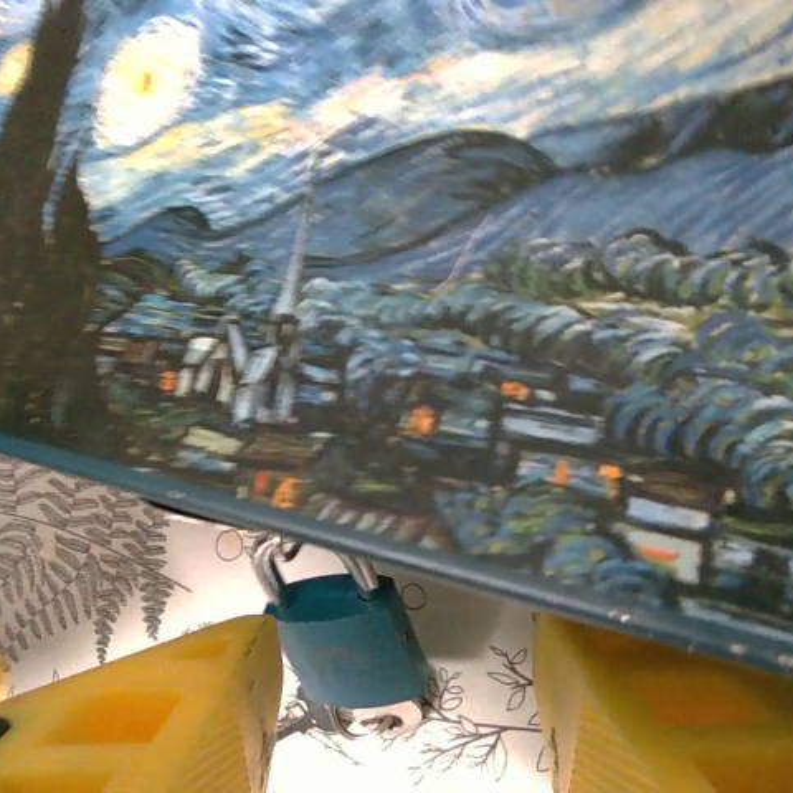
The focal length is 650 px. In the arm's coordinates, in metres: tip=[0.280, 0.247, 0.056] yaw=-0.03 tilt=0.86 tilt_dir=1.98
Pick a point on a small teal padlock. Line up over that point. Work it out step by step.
Small teal padlock: at (346, 635)
Where the gripper would land: (500, 631)
Offset right in the picture ≈ -0.017 m
Offset up in the picture ≈ 0.000 m
Picture right, in the arm's axes = (cos(yaw), sin(yaw)) = (cos(-0.03), sin(-0.03)) = (1.000, -0.030)
Picture up, in the arm's axes = (-sin(yaw), cos(yaw)) = (0.030, 1.000)
Move = offset right · picture right + offset up · picture up = -0.017 · (1.000, -0.030) + 0.000 · (0.030, 1.000) = (-0.017, 0.001) m
Target = tip + move = (0.280, 0.247) + (-0.017, 0.001) = (0.263, 0.248) m
Length of the move = √((-0.017)² + 0.001²) = 0.017 m
Lined up already (within 0.02 m)? 0.017 < 0.02, so yes
